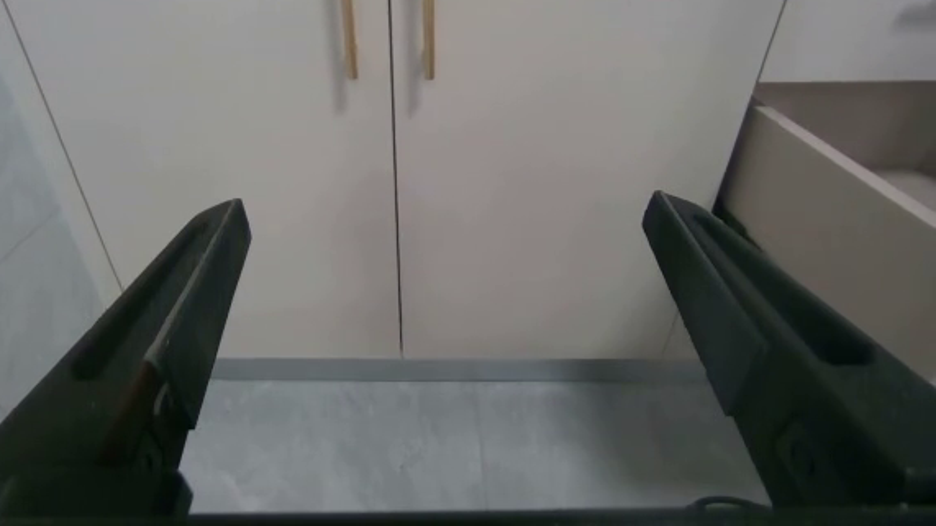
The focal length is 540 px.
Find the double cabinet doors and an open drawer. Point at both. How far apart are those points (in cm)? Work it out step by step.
Double cabinet doors: pixel (543, 131), depth ≈ 58.7 cm
Open drawer: pixel (838, 182), depth ≈ 47.7 cm
Offset across the image ≈ 25.0 cm
Depth offset = 58.7 - 47.7 = 11.0 cm
Straight-line distance = √(offset across the image² + depth offset²) = √(25.0² + 11.0²) = 27.3 cm
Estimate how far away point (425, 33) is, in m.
0.51
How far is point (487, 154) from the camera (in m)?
0.60
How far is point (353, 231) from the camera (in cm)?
66.5
